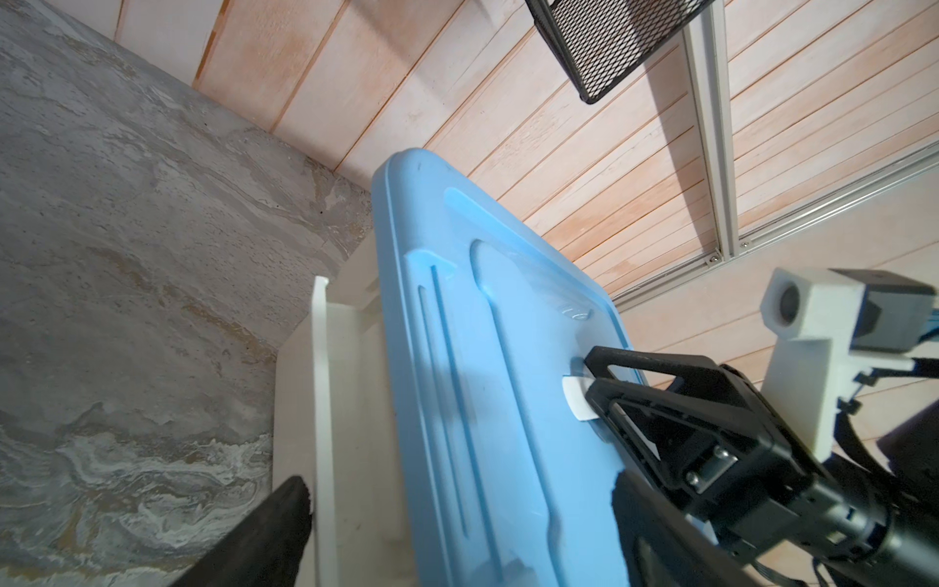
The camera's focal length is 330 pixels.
[request] Does a push to the right in the image carry the blue lid at (x=497, y=316) away from or toward the marble at (x=174, y=227)?
[reply] Away from.
[request] If you stood in front of the camera looking at it, would the marble at (x=174, y=227) be on your left?
[reply] No.
[request] Suppose the photo is turned upside down. Does the blue lid at (x=497, y=316) end up nearer the top than the marble at (x=174, y=227)?
[reply] Yes.
